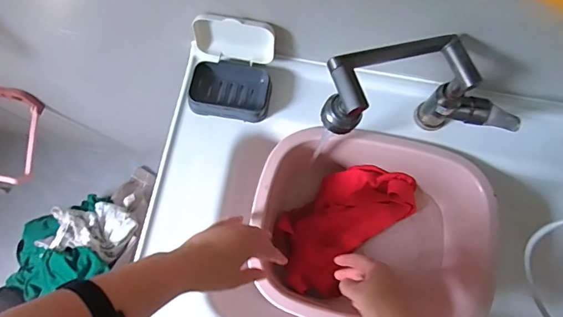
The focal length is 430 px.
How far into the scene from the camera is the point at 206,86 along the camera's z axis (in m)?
0.690

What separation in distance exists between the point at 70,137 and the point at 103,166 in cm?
14.3

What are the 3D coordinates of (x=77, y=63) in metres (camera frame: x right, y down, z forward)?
(-0.586, -0.274, 1.247)

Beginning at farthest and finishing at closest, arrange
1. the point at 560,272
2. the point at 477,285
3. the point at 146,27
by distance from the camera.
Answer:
1. the point at 146,27
2. the point at 560,272
3. the point at 477,285

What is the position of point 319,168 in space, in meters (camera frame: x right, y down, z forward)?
(0.067, 0.018, 0.764)

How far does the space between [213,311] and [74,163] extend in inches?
39.04

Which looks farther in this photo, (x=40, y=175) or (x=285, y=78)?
(x=40, y=175)

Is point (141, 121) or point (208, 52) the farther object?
point (141, 121)

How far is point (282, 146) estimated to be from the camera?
0.671 m

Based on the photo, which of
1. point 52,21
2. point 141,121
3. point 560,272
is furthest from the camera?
point 141,121

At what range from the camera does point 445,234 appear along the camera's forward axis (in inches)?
29.10

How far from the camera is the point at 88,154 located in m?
1.401

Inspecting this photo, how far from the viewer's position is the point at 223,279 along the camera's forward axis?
19.93 inches

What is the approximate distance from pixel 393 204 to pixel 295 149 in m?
0.208

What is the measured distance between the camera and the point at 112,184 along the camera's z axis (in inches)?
57.31

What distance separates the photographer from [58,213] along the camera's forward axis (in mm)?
1272

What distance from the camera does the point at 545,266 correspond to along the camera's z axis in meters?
0.707

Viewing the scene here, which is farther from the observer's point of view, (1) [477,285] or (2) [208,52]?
(2) [208,52]

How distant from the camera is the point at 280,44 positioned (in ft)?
2.220

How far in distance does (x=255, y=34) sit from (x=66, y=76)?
32.14 inches

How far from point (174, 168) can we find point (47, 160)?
2.920ft

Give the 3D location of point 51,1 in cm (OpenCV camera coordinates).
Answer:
(-58.6, -39.8, 110.1)

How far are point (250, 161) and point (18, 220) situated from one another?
42.13 inches
